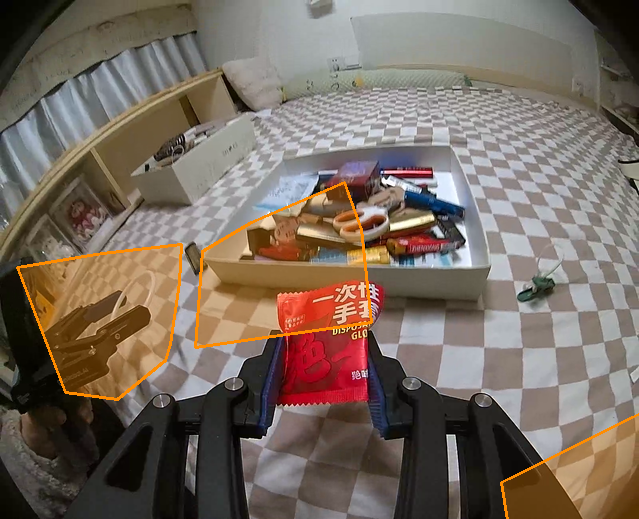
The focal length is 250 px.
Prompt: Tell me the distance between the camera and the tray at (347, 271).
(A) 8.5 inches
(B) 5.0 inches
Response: A

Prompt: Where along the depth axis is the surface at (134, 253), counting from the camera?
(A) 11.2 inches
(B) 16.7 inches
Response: B

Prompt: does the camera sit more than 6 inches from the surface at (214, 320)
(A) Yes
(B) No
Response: A

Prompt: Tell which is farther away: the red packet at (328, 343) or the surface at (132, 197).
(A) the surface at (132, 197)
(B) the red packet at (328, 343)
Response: A

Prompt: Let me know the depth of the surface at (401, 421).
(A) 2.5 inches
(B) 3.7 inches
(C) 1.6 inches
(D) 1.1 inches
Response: A

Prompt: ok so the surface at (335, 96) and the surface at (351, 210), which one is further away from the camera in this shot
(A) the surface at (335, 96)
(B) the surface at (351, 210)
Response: A

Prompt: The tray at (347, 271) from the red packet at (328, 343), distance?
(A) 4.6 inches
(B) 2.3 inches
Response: A

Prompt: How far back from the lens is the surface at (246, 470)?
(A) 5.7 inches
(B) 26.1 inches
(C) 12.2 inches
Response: A

